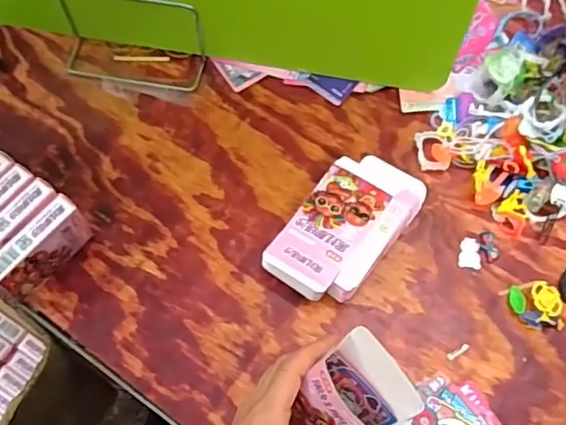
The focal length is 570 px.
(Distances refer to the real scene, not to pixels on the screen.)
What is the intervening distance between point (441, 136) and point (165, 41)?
340 millimetres

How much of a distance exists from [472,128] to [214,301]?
0.31 meters

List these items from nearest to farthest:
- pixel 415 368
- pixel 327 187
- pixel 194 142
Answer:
pixel 415 368, pixel 327 187, pixel 194 142

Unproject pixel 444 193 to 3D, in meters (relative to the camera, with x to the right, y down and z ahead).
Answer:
(0.160, -0.017, 0.578)

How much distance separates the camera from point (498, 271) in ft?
1.75

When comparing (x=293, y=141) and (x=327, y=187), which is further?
(x=293, y=141)

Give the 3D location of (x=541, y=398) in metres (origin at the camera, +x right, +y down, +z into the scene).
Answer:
(0.221, 0.160, 0.480)

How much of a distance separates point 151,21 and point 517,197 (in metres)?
0.45

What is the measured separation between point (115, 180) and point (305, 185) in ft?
0.63

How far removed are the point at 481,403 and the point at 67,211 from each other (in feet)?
1.28

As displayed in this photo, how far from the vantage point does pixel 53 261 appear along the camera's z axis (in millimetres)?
511

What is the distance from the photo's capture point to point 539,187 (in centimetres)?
55.5

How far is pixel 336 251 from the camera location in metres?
0.51

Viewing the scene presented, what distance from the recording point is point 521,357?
19.55 inches

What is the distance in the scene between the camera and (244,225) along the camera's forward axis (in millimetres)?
559

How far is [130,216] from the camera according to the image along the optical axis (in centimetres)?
56.3

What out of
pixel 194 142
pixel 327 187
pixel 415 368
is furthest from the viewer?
pixel 194 142

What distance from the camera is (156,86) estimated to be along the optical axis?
0.63 m

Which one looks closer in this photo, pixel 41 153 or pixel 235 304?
pixel 235 304

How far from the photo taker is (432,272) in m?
0.53

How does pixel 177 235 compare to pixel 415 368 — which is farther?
pixel 177 235

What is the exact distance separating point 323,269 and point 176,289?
5.51 inches

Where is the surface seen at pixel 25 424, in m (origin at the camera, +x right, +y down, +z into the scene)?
(-0.227, 0.186, 0.478)
